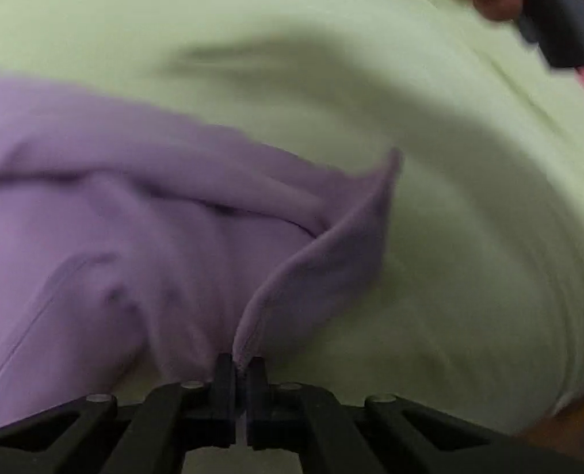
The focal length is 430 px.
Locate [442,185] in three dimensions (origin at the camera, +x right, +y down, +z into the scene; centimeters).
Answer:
(10.1, -3.5, 27.2)

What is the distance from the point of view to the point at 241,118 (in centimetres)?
25.4

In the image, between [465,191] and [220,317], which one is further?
[465,191]

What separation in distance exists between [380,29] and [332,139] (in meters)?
0.238

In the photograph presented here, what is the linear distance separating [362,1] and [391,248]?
0.389 metres

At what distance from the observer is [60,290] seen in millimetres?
146

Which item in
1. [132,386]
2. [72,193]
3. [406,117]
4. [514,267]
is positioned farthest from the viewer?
[406,117]

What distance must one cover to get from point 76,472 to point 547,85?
2.281 feet

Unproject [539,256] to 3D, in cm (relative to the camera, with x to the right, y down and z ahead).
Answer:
(17.5, 1.0, 26.4)

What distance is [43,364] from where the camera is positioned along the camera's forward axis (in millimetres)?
130

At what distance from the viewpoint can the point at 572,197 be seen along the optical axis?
339 mm

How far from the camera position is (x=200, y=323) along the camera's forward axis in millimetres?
157

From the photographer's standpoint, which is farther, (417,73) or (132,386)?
(417,73)

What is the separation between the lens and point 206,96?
0.848 ft

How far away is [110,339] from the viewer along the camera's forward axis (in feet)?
0.480

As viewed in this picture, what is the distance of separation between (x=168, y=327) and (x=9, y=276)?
0.072 m

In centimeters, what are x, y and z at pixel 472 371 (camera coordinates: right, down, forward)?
(9.6, 6.8, 20.2)

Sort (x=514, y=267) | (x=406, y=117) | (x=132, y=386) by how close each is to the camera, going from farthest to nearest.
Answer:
(x=406, y=117) → (x=514, y=267) → (x=132, y=386)

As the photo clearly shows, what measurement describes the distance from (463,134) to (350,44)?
13.3 centimetres

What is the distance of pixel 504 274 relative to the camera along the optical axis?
24.2 cm

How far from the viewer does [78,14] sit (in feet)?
0.961

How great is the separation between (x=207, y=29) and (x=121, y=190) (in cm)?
20.2

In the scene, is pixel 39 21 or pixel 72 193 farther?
pixel 39 21
